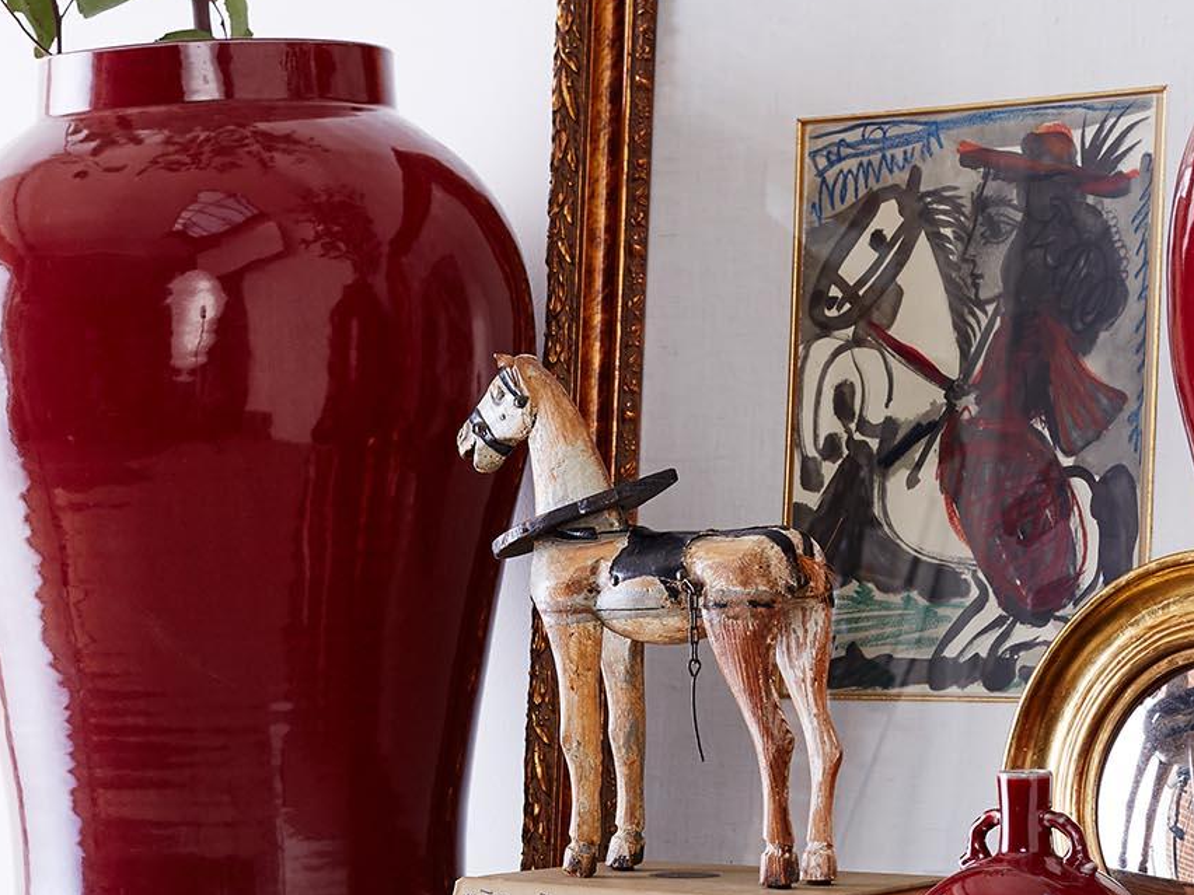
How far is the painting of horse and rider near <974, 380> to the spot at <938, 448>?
0.05 m
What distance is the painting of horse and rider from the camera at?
2.30 m
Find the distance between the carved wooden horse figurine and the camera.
2.12 m
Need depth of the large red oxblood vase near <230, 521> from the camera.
2.24 m
